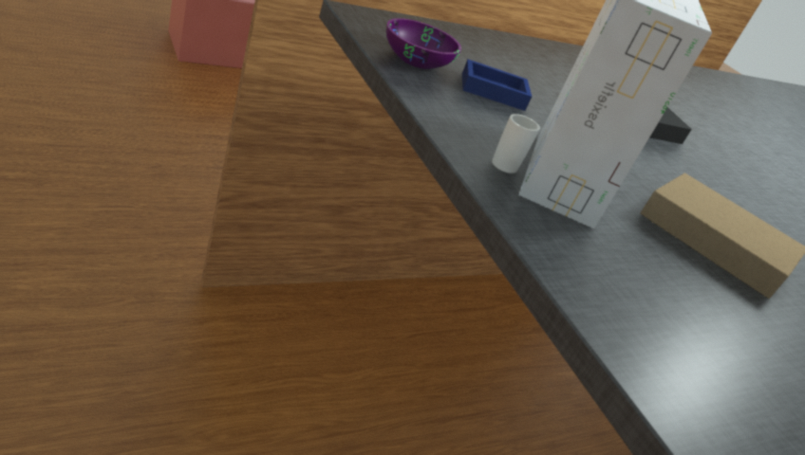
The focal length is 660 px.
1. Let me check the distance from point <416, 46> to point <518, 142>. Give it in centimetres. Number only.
22.1
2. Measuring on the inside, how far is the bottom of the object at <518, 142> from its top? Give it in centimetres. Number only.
5.1
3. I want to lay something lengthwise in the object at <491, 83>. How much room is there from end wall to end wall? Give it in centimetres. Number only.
7.3
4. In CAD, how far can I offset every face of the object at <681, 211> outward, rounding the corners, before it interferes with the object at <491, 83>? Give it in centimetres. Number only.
20.4
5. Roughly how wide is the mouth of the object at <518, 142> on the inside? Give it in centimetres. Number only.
2.8
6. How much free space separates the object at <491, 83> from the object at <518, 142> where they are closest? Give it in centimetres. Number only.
15.5
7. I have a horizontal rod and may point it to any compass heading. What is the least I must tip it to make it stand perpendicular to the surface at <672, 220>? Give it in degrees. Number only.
0
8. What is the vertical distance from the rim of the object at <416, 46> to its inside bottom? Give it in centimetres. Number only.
2.8
